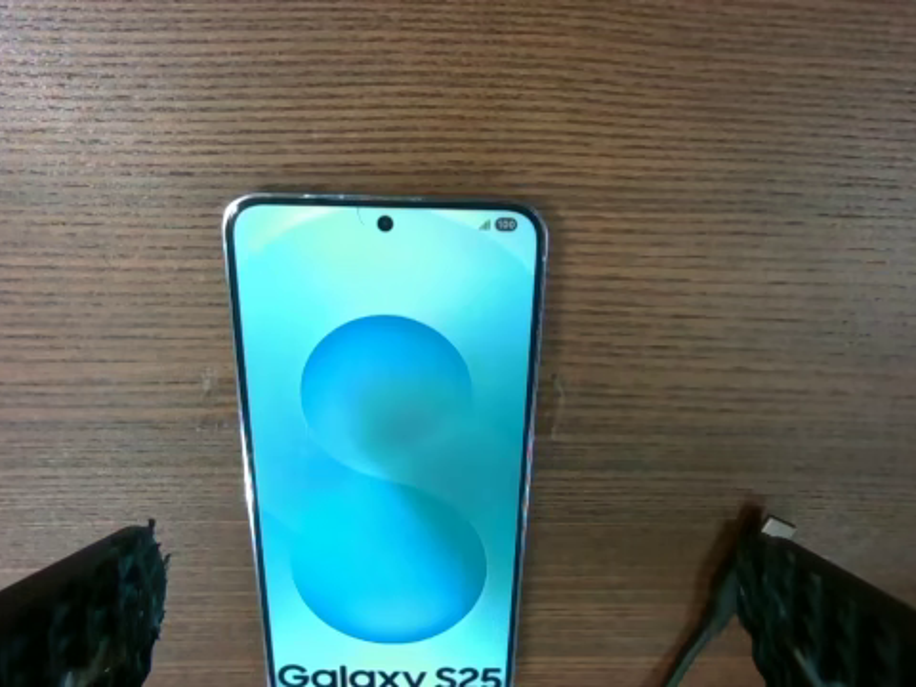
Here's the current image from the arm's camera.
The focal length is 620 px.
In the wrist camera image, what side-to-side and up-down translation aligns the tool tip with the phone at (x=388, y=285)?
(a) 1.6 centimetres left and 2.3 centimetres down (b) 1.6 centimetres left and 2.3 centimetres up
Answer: (b)
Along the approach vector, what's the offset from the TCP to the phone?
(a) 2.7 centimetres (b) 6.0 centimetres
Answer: (b)
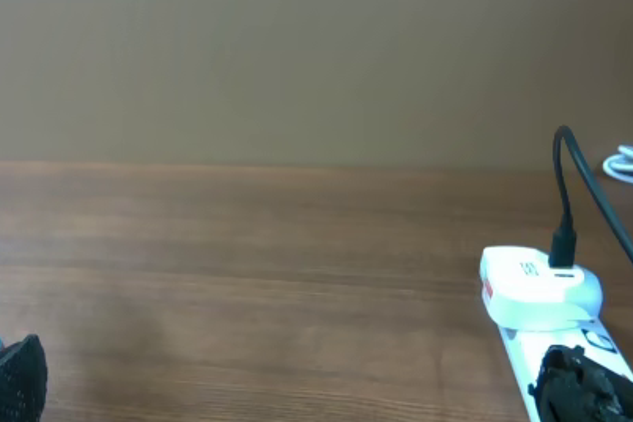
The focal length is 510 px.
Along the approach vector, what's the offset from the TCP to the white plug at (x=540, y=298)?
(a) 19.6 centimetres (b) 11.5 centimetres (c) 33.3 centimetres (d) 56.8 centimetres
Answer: (a)
